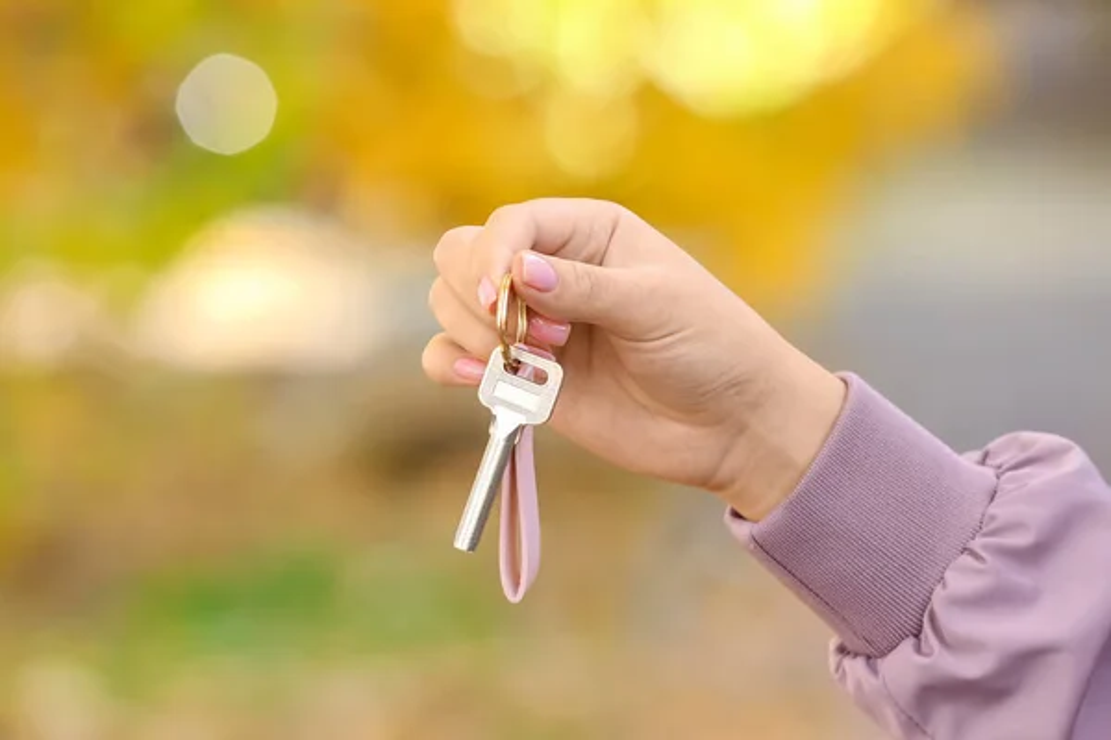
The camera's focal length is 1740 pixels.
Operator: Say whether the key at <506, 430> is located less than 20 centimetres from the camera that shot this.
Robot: no
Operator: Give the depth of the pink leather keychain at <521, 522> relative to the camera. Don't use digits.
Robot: fifty centimetres
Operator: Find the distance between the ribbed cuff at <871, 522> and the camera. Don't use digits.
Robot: fifty-four centimetres
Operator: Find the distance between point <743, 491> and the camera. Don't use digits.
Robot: fifty-six centimetres
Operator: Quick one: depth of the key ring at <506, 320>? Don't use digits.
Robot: forty-eight centimetres
